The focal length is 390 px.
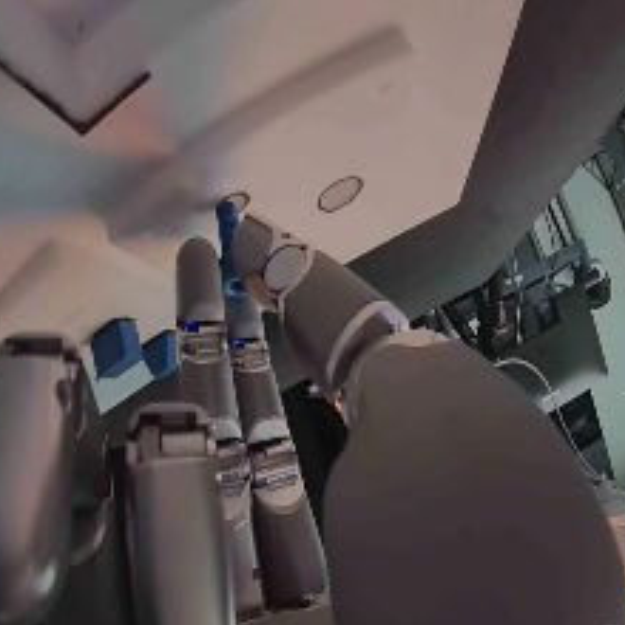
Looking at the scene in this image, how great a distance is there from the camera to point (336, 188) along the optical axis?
168mm

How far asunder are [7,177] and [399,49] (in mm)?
118

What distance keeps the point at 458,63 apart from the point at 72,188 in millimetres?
138

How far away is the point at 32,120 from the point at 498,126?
8.33 inches

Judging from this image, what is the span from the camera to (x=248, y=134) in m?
0.115

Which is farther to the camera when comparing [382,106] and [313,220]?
[313,220]

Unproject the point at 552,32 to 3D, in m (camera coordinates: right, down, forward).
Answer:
(0.101, -0.102, 0.133)

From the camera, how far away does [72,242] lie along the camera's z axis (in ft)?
0.393

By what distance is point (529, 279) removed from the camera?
1423mm

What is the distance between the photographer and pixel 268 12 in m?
0.087

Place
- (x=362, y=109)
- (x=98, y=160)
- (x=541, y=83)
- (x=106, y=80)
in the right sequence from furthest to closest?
(x=541, y=83) > (x=362, y=109) > (x=98, y=160) > (x=106, y=80)

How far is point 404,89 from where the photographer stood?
0.130m

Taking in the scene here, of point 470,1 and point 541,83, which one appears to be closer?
point 470,1

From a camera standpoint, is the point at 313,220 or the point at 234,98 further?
the point at 313,220

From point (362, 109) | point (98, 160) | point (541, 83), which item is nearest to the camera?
point (98, 160)

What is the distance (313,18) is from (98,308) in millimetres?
126

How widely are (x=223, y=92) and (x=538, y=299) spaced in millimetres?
1644

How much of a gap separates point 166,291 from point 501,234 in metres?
0.377

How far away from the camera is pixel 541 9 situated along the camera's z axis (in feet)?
0.391

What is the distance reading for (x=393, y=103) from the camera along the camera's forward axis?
0.440ft

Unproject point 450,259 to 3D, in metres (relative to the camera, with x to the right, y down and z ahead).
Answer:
(0.151, -0.049, 0.407)

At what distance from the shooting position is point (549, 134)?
22.6 cm

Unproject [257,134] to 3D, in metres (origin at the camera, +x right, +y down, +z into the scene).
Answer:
(-0.017, -0.045, 0.116)
